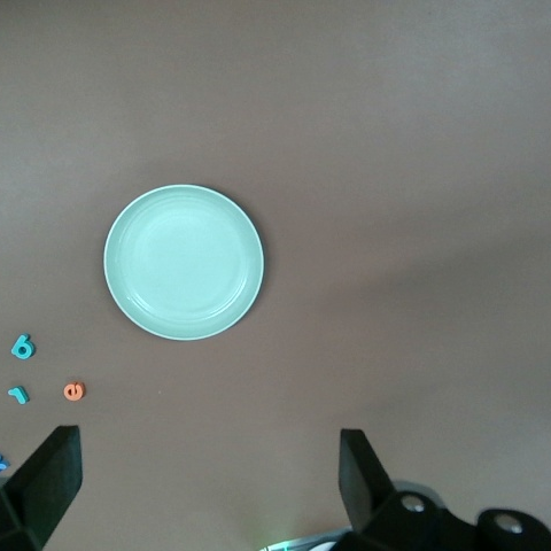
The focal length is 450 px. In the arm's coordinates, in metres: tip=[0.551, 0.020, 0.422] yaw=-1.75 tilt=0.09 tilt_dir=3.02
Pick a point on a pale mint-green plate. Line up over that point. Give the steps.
Pale mint-green plate: at (184, 255)
Where the gripper would land: (230, 258)
Gap right in the picture ~ -0.059 m
Gap up in the picture ~ 0.005 m
Picture right, in the arm's axes = (cos(yaw), sin(yaw)) = (cos(-1.75), sin(-1.75)) = (-0.178, -0.984)
Picture up, in the arm's axes = (-sin(yaw), cos(yaw)) = (0.984, -0.178)
Move = gap right * picture right + gap up * picture up = -0.059 * (-0.178, -0.984) + 0.005 * (0.984, -0.178) = (0.015, 0.057) m
Goal = tip + move = (0.551, 0.020) + (0.015, 0.057) = (0.566, 0.077) m
Distance to move = sqrt(0.015**2 + 0.057**2) = 0.059 m
Lined up already (within 0.02 m)? 0.059 >= 0.02, so no
